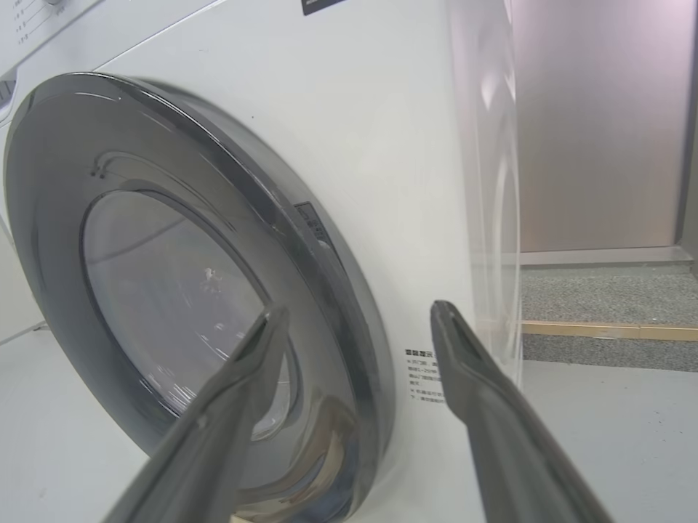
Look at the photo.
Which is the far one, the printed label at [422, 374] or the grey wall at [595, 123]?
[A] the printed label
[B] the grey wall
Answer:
B
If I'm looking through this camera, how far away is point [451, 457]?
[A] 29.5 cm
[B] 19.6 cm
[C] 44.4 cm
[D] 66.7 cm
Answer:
A
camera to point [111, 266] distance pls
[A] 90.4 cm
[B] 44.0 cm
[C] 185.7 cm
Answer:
B
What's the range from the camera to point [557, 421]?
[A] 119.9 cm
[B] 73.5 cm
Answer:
B
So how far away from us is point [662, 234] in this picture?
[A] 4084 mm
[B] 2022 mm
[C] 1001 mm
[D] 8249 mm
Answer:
C
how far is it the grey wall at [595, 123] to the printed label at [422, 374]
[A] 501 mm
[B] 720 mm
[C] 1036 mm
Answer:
C
